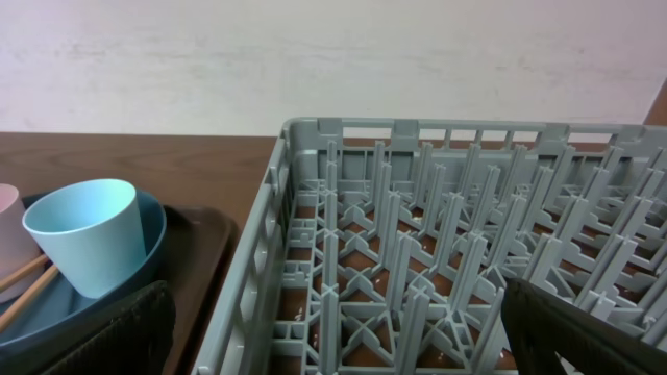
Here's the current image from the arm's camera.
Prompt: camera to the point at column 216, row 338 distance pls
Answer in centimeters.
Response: 15.9 cm

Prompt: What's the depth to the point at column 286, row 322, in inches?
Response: 10.2 in

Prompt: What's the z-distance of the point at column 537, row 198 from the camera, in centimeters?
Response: 35.5 cm

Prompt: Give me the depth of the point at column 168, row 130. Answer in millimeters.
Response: 613 mm

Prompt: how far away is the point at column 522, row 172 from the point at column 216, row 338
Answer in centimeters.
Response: 41.0 cm

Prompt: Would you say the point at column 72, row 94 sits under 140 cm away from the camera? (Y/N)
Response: Y

